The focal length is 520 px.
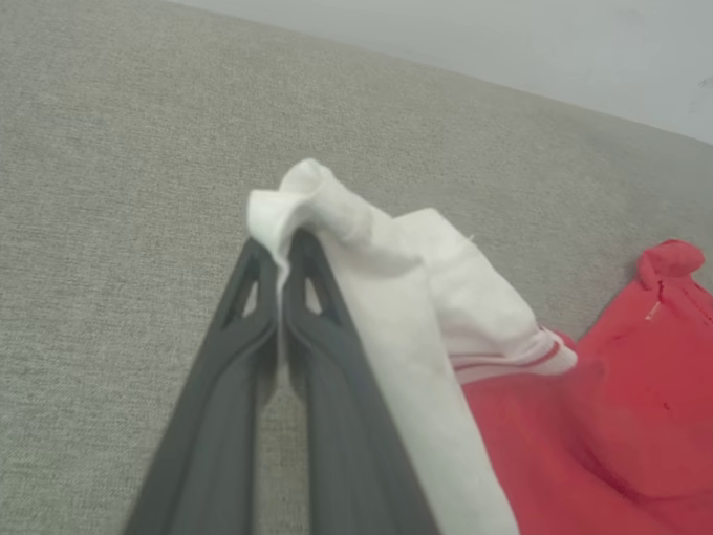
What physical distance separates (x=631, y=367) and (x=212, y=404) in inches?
11.18

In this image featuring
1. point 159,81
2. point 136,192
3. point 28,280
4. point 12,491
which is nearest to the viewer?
point 12,491

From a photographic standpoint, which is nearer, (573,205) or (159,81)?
(159,81)

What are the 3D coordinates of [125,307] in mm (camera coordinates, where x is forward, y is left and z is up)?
(209, 97, -17)

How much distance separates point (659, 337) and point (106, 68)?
1.219ft

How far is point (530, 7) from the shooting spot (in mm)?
653

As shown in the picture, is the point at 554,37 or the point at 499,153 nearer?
the point at 499,153

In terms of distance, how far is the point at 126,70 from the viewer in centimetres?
30.6

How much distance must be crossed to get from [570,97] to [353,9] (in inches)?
14.53

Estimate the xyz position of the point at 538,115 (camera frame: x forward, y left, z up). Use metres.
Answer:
(0.485, -0.171, 0.143)

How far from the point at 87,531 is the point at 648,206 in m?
0.436

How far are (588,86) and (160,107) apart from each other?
687mm

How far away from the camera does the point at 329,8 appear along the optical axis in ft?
1.990

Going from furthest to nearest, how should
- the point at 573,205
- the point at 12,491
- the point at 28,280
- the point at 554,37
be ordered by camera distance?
the point at 554,37 → the point at 573,205 → the point at 28,280 → the point at 12,491

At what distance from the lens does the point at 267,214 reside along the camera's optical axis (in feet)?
0.302

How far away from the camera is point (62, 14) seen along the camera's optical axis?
0.333m

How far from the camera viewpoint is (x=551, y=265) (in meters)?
0.326

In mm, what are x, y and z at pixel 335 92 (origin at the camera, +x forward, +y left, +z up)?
(377, 16, 133)

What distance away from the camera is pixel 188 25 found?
384 millimetres

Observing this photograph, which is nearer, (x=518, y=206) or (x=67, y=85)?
(x=67, y=85)

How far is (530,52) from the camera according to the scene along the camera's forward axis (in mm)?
706

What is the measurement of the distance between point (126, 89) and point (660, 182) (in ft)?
1.478

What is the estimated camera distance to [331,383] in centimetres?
7.2
